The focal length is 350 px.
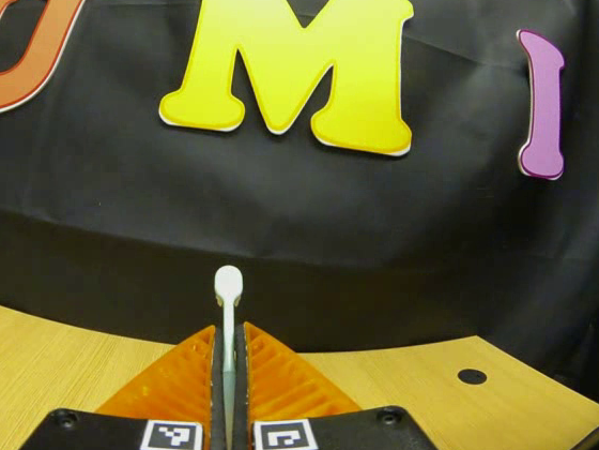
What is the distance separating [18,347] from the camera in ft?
0.852

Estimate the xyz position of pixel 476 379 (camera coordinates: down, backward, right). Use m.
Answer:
(0.252, -0.386, 0.259)

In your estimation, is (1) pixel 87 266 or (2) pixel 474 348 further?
(2) pixel 474 348

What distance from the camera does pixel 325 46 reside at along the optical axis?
36.3cm

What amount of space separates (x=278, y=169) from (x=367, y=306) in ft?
0.750

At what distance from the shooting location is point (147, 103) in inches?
12.87

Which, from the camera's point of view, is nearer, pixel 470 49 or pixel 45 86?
pixel 45 86

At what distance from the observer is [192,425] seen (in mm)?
68

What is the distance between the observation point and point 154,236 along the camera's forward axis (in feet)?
1.107

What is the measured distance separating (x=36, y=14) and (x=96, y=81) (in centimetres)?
19.1

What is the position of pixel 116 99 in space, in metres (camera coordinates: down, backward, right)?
(-0.160, -0.317, -0.205)

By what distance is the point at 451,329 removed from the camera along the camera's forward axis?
487 millimetres

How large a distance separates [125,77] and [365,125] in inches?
11.53

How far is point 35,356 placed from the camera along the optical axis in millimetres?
262

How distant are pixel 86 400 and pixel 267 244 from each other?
26.9 centimetres

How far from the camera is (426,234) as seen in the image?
0.422 m

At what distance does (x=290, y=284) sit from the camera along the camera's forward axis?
38.8 centimetres

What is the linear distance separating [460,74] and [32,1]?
651mm

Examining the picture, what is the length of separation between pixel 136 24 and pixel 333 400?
462mm

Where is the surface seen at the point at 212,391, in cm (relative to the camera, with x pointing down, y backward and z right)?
(6.1, -9.3, -2.4)
